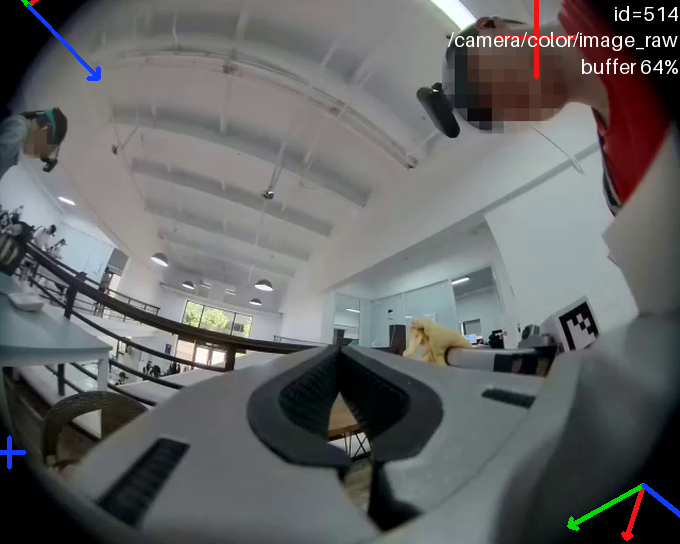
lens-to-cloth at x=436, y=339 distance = 0.6 ft.
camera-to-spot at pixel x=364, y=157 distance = 7.8 ft.
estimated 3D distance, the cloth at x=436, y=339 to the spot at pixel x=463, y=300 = 17.9 ft.
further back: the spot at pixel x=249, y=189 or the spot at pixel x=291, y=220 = The spot at pixel x=291, y=220.
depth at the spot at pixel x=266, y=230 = 13.9 ft.
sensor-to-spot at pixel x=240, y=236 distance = 14.1 ft.
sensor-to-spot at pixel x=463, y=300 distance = 13.4 ft.
